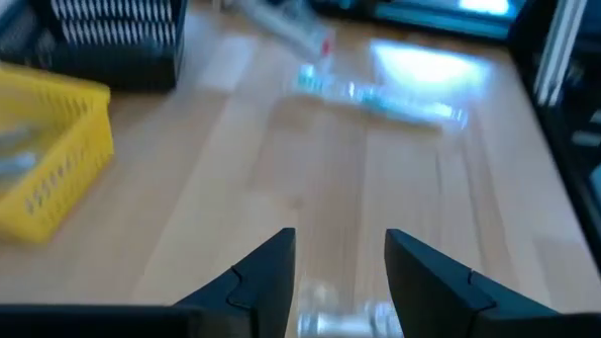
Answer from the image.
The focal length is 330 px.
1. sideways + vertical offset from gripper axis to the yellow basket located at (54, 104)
left by 20.7 centimeters / up by 2.9 centimeters
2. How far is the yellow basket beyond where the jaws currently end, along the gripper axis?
about 15.7 centimeters
